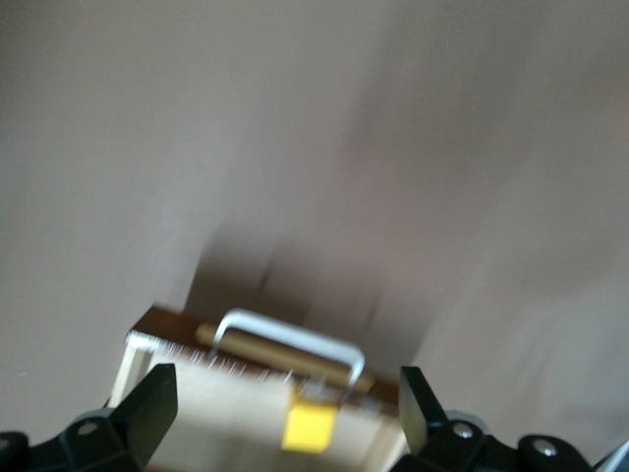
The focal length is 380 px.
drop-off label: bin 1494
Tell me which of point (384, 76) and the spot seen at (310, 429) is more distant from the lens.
Point (384, 76).
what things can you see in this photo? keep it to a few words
black gripper fingers, box-like object, silver bar, yellow piece, plain pale surface
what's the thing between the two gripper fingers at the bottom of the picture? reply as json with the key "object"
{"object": "box-like thing with a brown edge and a silver metal bar"}
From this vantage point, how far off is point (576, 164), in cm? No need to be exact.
Around 53 cm.
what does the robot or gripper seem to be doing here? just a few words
reaching toward a box-like object
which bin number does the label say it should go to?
it should go to bin 1494.
